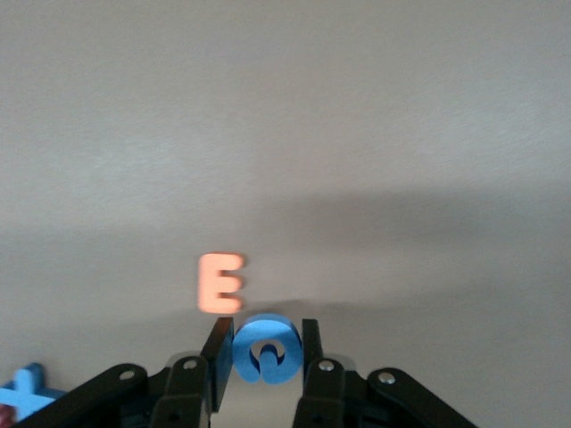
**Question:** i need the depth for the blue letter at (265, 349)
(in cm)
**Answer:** 15.5 centimetres

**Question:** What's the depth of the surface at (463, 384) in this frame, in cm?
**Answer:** 19.1 centimetres

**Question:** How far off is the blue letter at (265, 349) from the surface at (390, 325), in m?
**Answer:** 0.074 metres

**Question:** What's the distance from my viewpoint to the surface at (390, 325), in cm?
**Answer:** 18.9 centimetres

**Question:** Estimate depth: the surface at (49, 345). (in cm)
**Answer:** 19.2 centimetres

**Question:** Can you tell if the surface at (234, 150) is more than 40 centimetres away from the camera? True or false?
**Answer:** false

